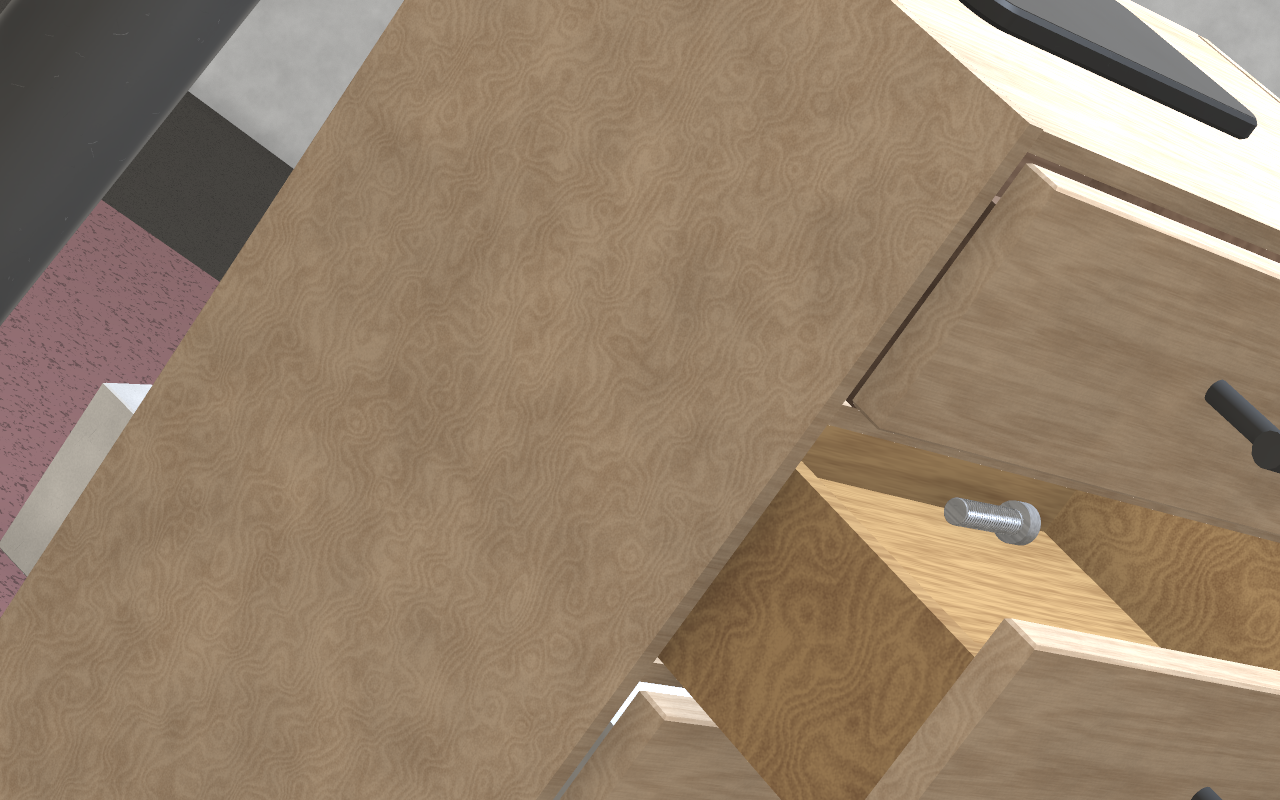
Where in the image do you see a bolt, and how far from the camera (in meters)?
(996, 519), 1.139 meters

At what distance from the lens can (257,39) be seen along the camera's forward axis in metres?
4.83

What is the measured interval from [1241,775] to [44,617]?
36.9 centimetres

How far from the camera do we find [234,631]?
0.96m

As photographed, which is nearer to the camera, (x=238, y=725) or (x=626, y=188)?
(x=626, y=188)

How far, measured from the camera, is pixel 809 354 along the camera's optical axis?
84.5cm

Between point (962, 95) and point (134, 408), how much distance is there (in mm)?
559

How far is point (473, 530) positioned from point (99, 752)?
0.520ft

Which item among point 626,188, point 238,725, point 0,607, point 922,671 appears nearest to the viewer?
point 922,671

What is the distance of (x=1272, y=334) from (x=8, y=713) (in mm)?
404

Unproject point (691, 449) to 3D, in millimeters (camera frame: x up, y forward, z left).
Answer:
(-13, 865, -14)

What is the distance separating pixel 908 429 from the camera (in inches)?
33.40

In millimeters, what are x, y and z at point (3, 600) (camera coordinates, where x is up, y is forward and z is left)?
(-80, 1297, 253)

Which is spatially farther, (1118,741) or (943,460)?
(943,460)

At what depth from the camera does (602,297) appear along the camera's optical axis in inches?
35.12

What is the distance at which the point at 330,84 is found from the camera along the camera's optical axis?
15.810 feet

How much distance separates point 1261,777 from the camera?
92.9 cm

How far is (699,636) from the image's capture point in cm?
86.8
